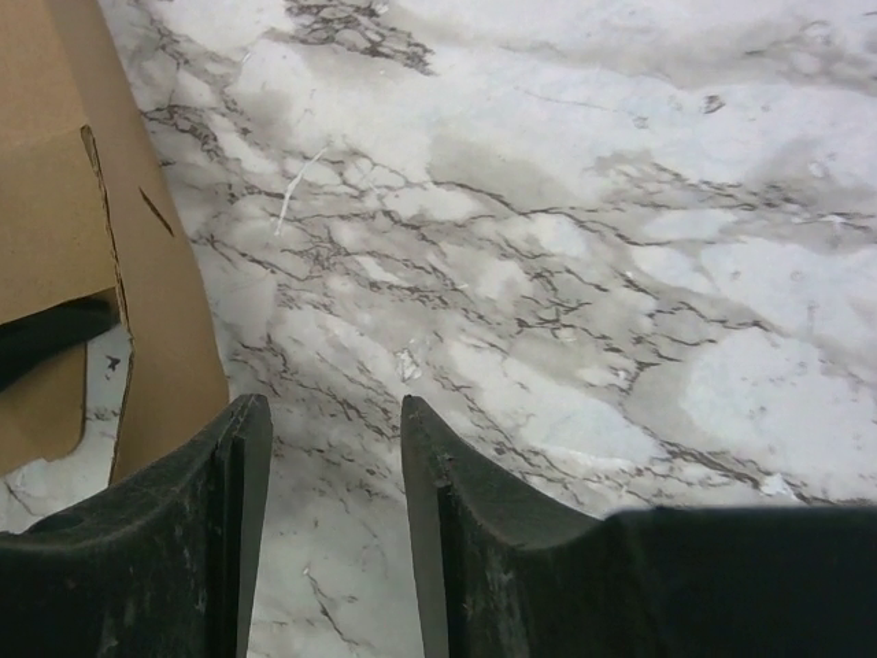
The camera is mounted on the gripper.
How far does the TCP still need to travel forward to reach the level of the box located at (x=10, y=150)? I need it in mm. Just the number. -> 42
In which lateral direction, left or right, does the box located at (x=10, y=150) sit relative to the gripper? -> left
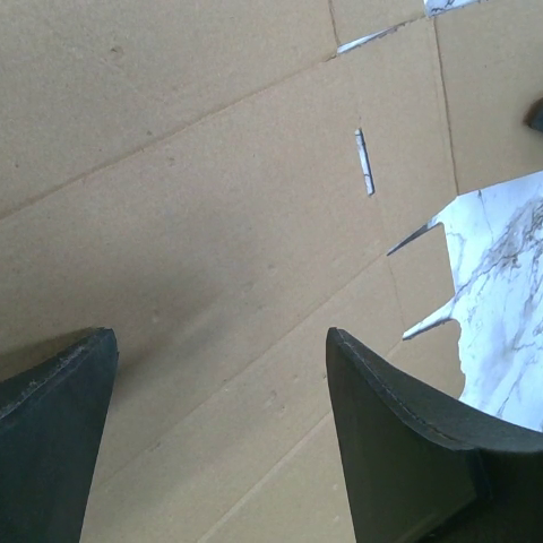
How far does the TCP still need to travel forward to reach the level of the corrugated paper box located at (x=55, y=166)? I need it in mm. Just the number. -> 28
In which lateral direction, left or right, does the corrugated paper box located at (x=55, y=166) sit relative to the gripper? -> left
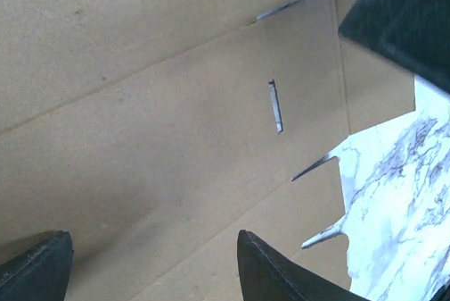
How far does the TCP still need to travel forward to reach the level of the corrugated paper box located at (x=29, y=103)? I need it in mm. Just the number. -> 29
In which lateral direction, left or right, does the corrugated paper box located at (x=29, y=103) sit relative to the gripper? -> left
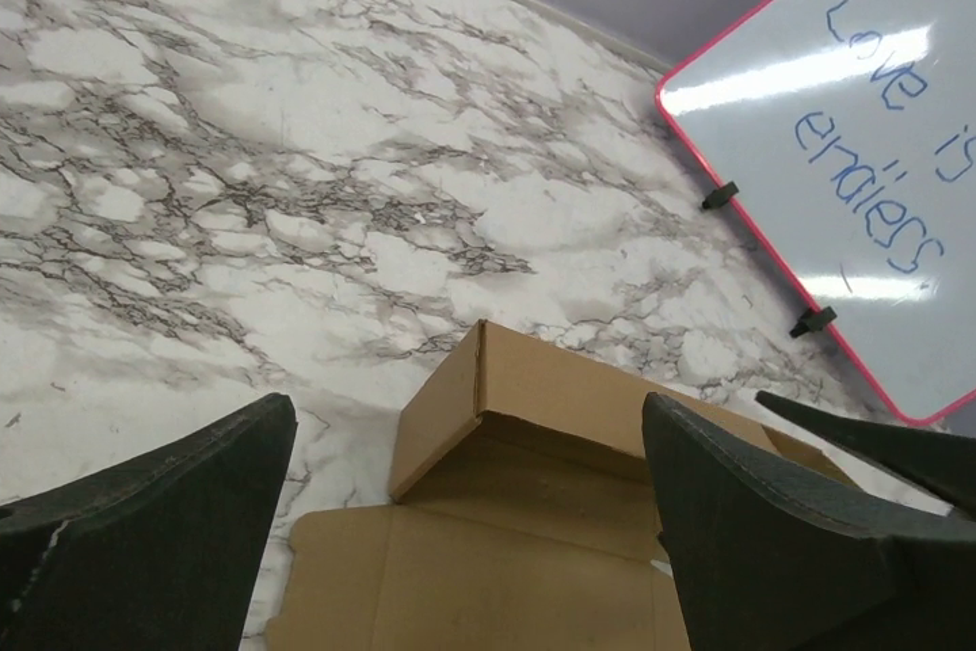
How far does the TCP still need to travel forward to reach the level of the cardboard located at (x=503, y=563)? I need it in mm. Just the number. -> 26
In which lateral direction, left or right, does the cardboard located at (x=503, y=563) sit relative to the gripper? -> right
